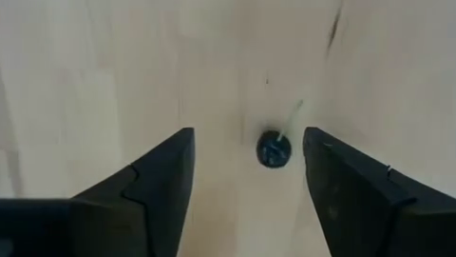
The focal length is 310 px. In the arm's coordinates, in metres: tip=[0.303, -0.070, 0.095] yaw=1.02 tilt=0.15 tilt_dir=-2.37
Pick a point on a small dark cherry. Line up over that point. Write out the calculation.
Small dark cherry: at (274, 149)
Where the gripper would land: (260, 70)
Error right in the picture ≈ 0.011 m
Error up in the picture ≈ -0.049 m
Picture right, in the arm's axes = (cos(yaw), sin(yaw)) = (cos(1.02), sin(1.02)) = (0.523, 0.852)
Picture up, in the arm's axes = (-sin(yaw), cos(yaw)) = (-0.852, 0.523)
Move = error right × picture right + error up × picture up = 0.011 × (0.523, 0.852) + (-0.049) × (-0.852, 0.523) = (0.048, -0.016) m
Goal = tip + move = (0.303, -0.070) + (0.048, -0.016) = (0.351, -0.086) m
Length of the move = √(0.048² + (-0.016)²) = 0.051 m
Lined up to begin with (within 0.02 m)? 0.051 ≥ 0.02, so no
